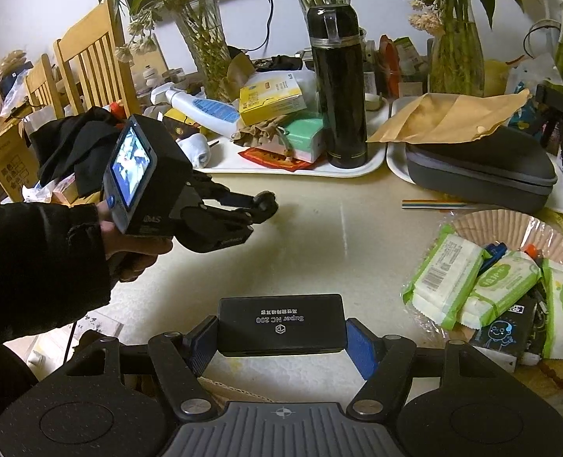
Which sits further from the lens, the surface at <365, 302> or the flat black box at <281, 324>? (Use "skip" if it's out of view.)
Answer:
The surface at <365, 302>
Give a pixel on a dark zip case, and its distance along the optical axis in millimetres. (Use "skip" if it's out of view.)
Answer:
<478, 169>, 272mm
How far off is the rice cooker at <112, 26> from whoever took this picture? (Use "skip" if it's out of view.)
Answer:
skip
